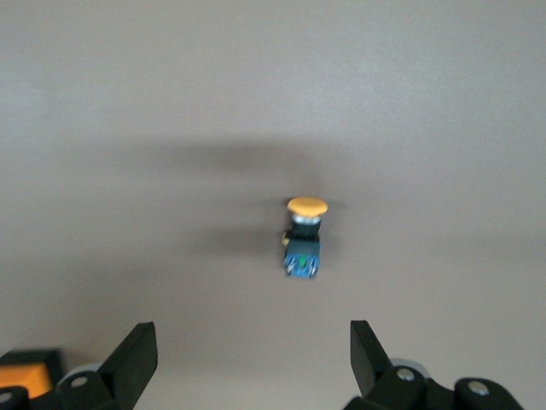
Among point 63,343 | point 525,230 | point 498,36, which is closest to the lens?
point 498,36

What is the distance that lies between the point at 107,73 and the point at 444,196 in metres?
0.362

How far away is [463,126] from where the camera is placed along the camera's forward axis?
319 mm

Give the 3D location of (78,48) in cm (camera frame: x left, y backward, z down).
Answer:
(19.4, -32.2, -15.6)

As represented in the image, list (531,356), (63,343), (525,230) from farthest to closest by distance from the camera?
(63,343) > (531,356) > (525,230)

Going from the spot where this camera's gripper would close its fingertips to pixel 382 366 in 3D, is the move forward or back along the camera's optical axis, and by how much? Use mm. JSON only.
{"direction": "back", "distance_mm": 51}

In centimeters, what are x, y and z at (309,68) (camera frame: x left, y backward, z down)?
(-3.3, -31.4, -13.1)

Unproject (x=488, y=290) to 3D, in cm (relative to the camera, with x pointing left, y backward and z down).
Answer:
(-23.5, -36.0, 9.3)

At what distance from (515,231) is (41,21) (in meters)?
0.521

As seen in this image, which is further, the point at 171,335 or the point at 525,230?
the point at 171,335

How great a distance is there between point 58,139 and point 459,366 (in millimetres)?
519

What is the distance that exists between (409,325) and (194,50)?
1.224 feet

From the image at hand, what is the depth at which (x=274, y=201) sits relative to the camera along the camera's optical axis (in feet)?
1.146

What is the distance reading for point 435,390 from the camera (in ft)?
0.335

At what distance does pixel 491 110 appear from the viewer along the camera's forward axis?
0.313 m

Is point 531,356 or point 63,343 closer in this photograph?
point 531,356

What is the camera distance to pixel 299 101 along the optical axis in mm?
322

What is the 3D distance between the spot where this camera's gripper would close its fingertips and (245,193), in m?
0.201

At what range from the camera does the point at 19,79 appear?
1.094 ft

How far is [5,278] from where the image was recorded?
0.393 metres

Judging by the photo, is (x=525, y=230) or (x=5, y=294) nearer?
(x=525, y=230)

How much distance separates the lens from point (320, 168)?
0.338 m

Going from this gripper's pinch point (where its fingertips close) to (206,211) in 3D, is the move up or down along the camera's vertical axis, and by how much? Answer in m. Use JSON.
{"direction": "up", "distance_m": 0.054}

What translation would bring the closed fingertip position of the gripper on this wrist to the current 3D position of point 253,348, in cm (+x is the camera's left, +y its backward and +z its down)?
(1.5, -23.3, 11.2)

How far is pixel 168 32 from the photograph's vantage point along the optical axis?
31.3cm

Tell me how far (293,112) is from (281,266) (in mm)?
166

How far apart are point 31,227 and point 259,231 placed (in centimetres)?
26.2
